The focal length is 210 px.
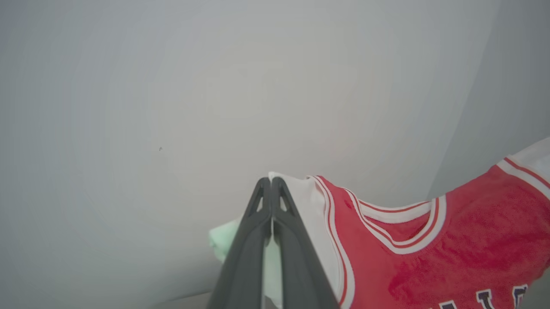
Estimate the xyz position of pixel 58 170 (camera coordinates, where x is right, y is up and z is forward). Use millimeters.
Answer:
(-423, -12, 392)

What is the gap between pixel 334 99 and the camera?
46.4 cm

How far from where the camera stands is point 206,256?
60.4 centimetres

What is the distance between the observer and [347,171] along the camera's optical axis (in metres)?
0.579

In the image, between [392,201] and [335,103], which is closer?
[335,103]

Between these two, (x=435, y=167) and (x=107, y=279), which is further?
(x=435, y=167)

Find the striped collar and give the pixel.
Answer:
(400,240)

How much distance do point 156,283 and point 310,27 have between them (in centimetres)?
73.2

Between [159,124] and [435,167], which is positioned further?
[435,167]

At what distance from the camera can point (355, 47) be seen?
0.420 metres

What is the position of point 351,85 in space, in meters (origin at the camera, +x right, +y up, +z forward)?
(0.166, 0.173, 0.456)

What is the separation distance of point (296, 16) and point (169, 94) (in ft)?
0.887

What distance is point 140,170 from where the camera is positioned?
434mm

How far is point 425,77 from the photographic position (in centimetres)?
48.5

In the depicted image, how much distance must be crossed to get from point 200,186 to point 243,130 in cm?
16.7

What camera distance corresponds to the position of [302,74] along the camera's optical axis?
16.66 inches

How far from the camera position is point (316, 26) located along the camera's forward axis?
387mm

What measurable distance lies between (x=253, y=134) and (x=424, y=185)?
61.1 centimetres
